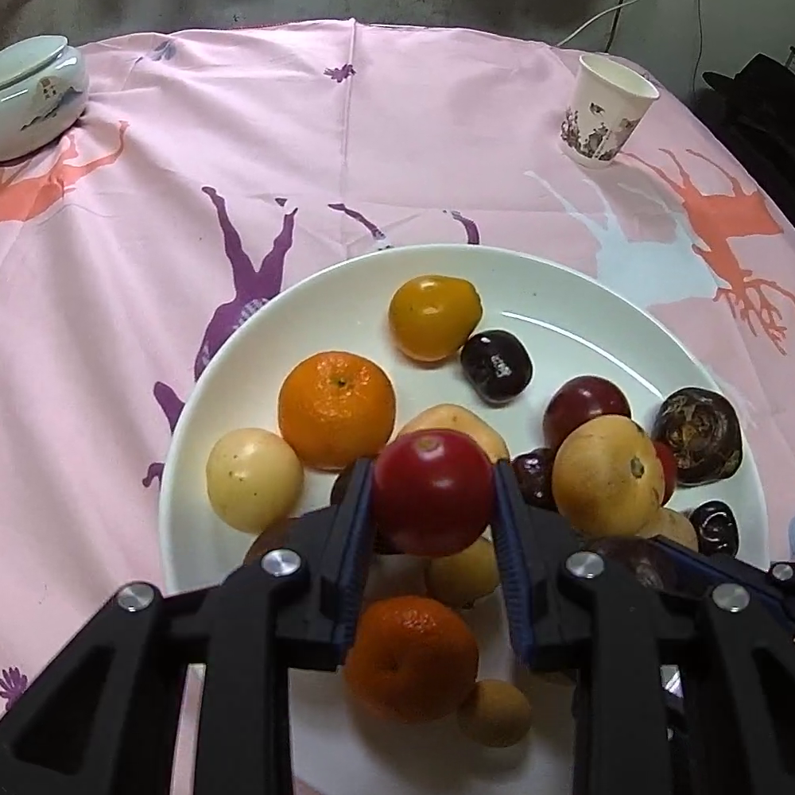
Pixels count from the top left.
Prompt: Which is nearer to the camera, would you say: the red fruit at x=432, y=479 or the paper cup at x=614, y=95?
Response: red fruit

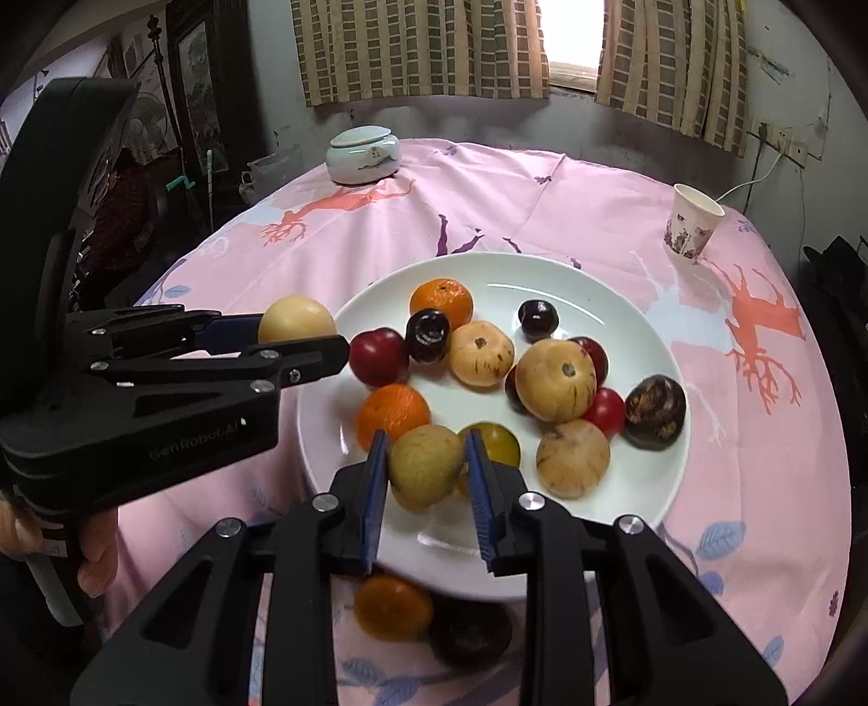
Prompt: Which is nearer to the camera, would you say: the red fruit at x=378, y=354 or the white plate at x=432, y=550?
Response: white plate

